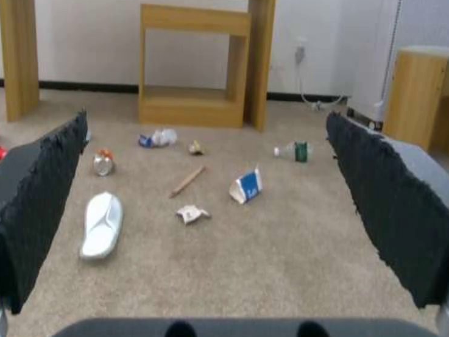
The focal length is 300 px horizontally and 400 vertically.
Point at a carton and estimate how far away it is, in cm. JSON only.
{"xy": [247, 187], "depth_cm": 102.1}
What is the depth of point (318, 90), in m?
2.306
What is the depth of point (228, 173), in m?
1.180
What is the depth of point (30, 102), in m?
1.715
